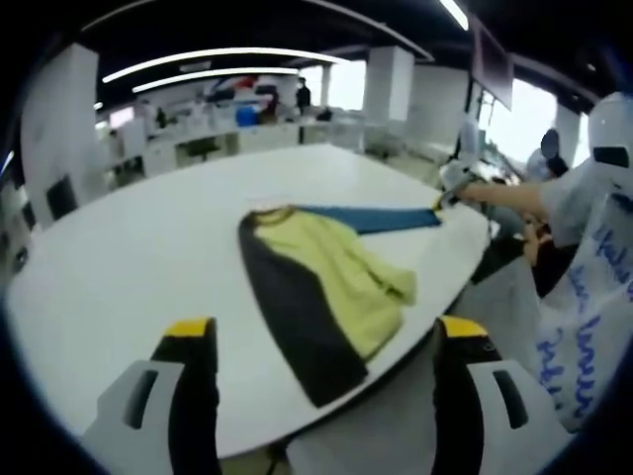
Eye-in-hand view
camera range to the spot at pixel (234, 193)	667 millimeters.
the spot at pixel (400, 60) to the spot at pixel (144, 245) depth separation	2735 millimeters.
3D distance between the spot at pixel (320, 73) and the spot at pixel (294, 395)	7700 millimeters.
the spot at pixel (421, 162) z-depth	4203 millimeters.
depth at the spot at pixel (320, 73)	5584 millimeters.
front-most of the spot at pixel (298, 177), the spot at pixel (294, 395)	The spot at pixel (294, 395).
